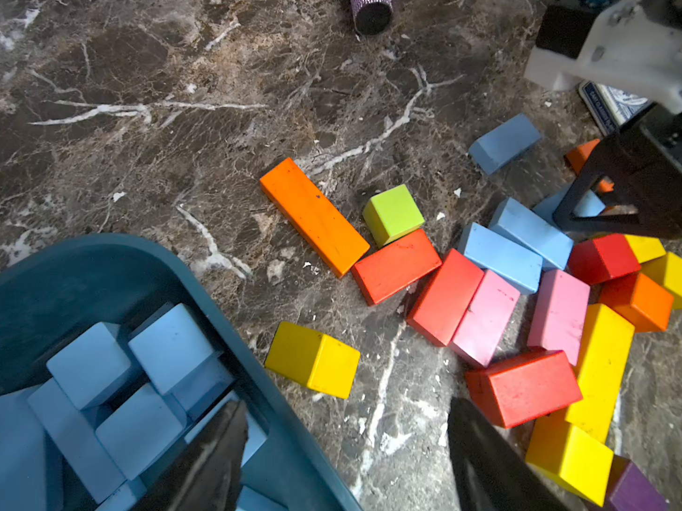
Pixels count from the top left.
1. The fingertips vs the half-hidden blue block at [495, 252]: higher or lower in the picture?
Lower
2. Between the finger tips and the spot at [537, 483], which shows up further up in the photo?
The finger tips
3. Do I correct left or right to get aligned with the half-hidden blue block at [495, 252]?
right
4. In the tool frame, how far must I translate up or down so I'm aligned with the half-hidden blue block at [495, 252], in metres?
down: 0.032
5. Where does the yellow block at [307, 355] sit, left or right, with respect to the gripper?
left
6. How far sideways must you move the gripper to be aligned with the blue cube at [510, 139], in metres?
right: 0.148
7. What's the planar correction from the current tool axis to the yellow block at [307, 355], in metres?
left: 0.020, down: 0.057
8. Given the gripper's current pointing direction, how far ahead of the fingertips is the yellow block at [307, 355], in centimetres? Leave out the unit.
7.4
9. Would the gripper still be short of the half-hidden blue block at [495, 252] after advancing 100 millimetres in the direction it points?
Yes
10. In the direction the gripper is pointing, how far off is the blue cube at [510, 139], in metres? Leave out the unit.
0.219
